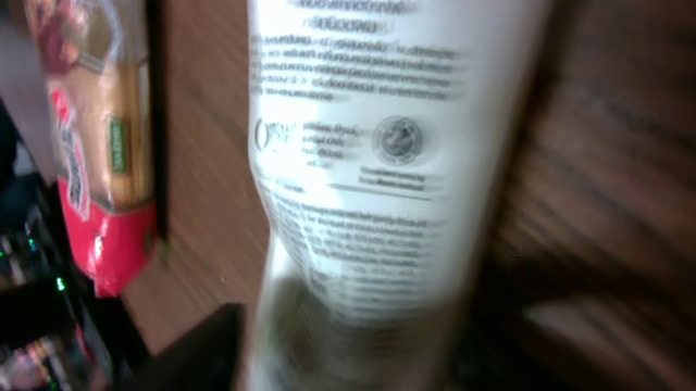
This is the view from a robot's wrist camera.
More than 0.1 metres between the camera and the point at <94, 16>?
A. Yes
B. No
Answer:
A.
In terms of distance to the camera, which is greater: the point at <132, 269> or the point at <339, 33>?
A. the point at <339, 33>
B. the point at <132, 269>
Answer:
B.
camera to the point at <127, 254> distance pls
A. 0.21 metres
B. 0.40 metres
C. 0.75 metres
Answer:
A.
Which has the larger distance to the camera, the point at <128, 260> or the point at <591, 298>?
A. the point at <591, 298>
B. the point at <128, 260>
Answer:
B.
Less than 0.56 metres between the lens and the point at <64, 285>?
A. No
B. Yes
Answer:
B.
